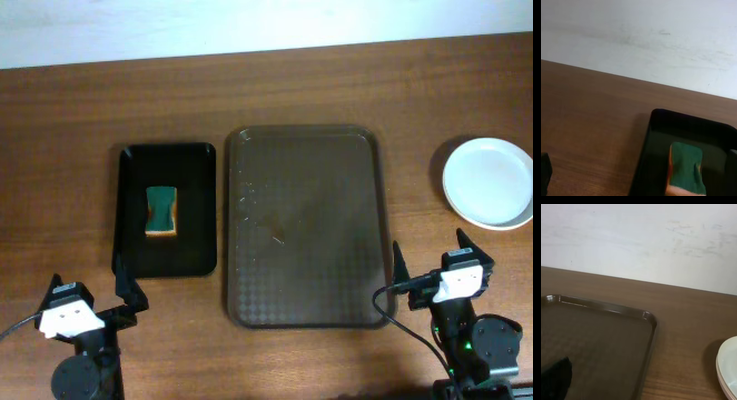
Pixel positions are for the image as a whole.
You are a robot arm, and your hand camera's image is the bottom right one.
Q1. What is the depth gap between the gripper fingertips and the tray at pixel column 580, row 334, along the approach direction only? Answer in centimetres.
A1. About 22.0cm

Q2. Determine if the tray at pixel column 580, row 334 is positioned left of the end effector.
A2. Yes

